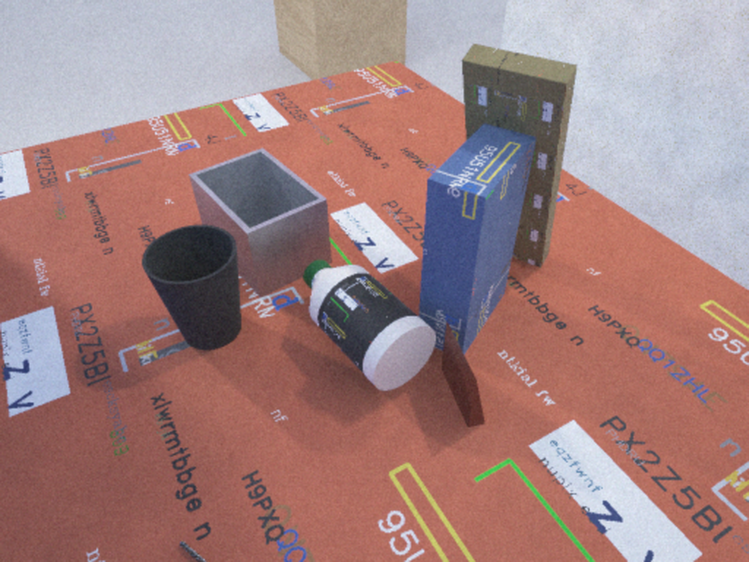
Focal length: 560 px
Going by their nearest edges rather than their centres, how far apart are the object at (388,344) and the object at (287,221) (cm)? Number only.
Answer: 3.6
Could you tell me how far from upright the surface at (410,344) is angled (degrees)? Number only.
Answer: 0
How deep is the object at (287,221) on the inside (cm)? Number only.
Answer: 8.0
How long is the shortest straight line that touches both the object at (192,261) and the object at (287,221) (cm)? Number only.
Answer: 2.0
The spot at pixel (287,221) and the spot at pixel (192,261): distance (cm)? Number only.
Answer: 9.9
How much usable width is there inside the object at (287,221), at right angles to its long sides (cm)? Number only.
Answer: 8.0
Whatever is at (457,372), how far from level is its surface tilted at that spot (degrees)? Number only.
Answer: 90
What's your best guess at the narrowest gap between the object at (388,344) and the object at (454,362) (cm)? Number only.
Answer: 0.8
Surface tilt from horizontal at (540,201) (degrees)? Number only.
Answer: 72
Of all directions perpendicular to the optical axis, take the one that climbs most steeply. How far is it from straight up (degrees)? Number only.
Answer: 43
